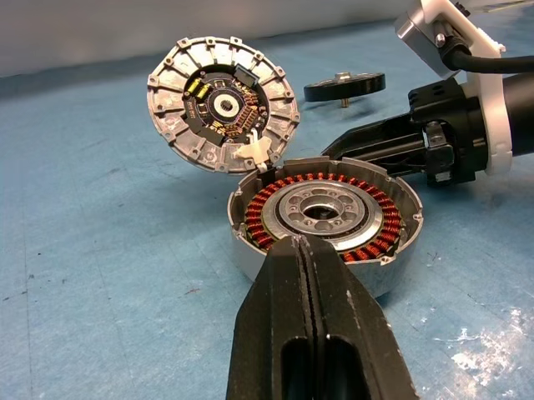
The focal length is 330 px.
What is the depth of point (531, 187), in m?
0.22
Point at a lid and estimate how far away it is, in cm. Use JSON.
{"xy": [223, 103], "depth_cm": 20.1}
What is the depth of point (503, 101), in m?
0.17
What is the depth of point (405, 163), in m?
0.20
